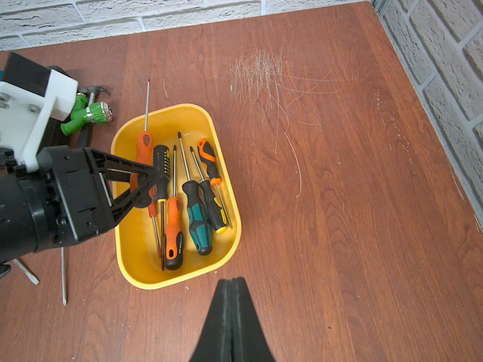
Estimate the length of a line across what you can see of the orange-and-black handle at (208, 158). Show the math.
True size ≈ 8.2 cm
Edge pixels: (200, 140), (219, 184)
Apparent size = √((219 - 200)² + (184 - 140)²) = 48 px
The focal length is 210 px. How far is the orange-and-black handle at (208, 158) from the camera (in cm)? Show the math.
Distance from the camera = focal length · true size / apparent size = 210 · 8.2 / 48 = 35.9 cm
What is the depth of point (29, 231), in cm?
14.1
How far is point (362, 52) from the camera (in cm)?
45.6
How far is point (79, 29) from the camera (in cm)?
52.0
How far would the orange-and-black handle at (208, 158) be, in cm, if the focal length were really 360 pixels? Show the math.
Distance from the camera = focal length · true size / apparent size = 360 · 8.2 / 48 = 61.5 cm
